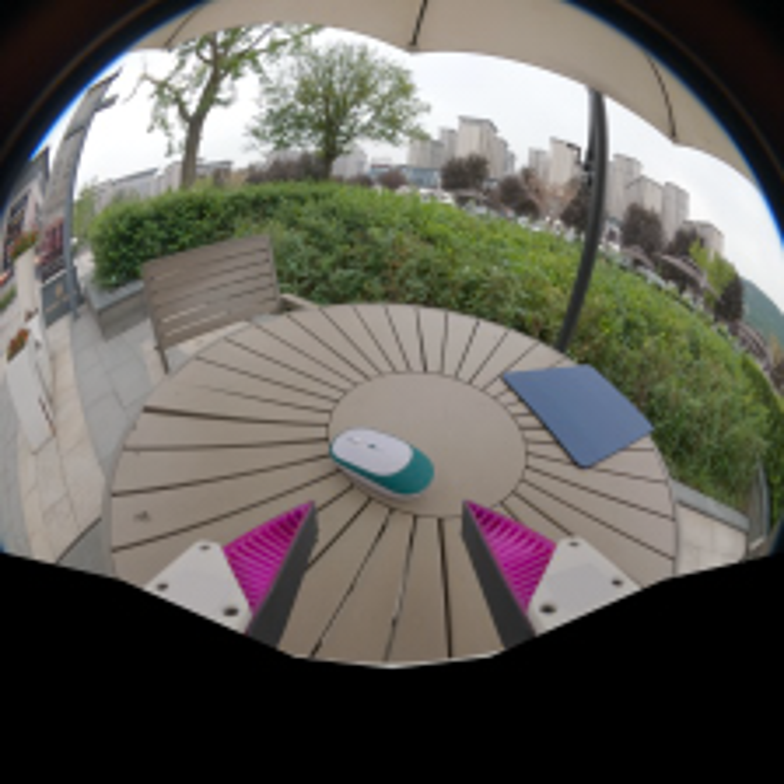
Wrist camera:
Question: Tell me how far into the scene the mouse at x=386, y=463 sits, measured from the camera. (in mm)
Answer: About 275 millimetres from the camera.

